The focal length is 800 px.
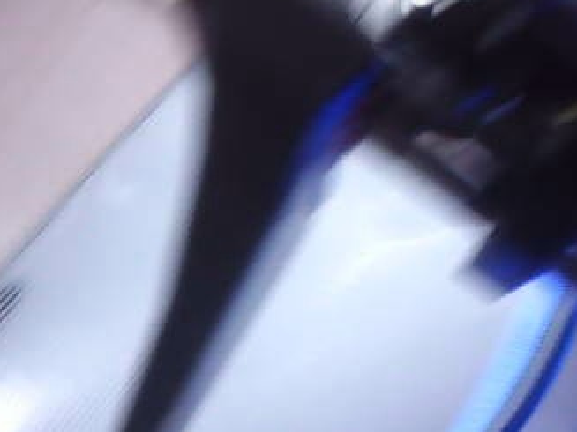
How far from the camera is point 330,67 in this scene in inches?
4.79

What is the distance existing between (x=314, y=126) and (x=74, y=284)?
0.884ft

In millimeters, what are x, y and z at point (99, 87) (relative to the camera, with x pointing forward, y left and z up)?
(420, 94, 64)

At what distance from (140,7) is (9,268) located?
16.4 centimetres

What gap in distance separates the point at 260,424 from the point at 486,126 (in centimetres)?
25.5

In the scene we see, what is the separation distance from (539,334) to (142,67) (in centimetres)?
25.1

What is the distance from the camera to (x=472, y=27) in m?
0.128

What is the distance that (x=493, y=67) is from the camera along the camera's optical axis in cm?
12.9

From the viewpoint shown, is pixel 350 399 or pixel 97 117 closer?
pixel 350 399

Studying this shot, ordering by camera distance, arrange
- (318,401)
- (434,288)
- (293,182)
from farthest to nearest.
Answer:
(434,288) → (318,401) → (293,182)

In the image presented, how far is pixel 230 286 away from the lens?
0.407ft

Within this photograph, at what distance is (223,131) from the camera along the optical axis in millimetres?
126

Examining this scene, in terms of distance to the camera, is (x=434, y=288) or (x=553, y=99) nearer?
(x=553, y=99)

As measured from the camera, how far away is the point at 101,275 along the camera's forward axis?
1.226 ft

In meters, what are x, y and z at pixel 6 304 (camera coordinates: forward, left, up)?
(0.357, 0.120, -0.038)

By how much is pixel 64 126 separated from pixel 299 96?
30.5 cm

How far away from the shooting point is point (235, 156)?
0.125 m

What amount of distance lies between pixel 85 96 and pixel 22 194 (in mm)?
63

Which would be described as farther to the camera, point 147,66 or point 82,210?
point 147,66

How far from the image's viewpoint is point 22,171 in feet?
1.277

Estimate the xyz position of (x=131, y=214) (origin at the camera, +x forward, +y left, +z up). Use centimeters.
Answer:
(39.2, 7.4, 0.0)

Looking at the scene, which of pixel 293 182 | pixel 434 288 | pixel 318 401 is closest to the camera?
pixel 293 182

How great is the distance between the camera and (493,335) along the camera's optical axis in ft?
1.328
